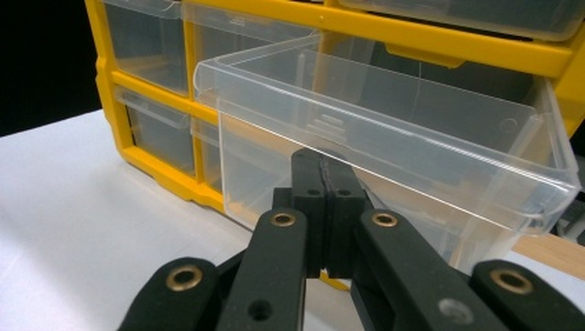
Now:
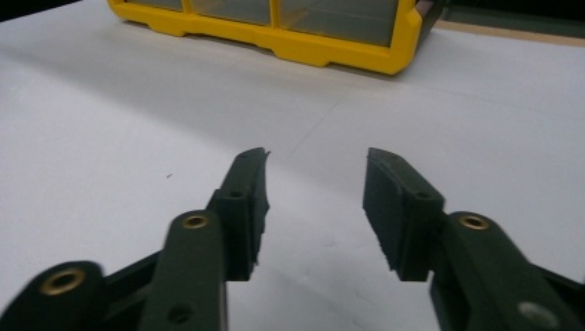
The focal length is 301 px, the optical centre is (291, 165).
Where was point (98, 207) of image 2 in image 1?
out of view
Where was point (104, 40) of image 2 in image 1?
[102, 194]
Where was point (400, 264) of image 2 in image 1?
on the gripper
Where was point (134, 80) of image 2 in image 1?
[128, 284]
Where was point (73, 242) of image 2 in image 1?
out of view
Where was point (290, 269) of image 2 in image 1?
out of view
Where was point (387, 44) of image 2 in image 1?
hidden
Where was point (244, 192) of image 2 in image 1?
on the gripper
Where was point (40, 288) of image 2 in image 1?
on the gripper
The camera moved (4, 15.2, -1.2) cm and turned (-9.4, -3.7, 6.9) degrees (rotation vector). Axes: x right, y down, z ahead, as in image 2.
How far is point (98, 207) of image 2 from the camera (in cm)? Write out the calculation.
Same point in image 1: out of view, so can't triangulate
Estimated depth ≈ 16.8 cm
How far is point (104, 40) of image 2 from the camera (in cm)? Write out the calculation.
Same point in image 1: (102, 194)
Lens distortion: small
Corrected for the turn = (102, 194) rotated by (9.4, 3.7, -6.9) degrees = (131, 165)
Disparity in y = 165 − 40 = 125 px
Pixels from centre = 165 − 165 = 0 px
Depth = (focal length × move down − pixels from centre × move ahead) ÷ disparity = (301 × 15.2 − 0 × (-1.2)) ÷ 125 = (4575.2 − 0) ÷ 125 = 4575.2 ÷ 125 = 36.6 cm
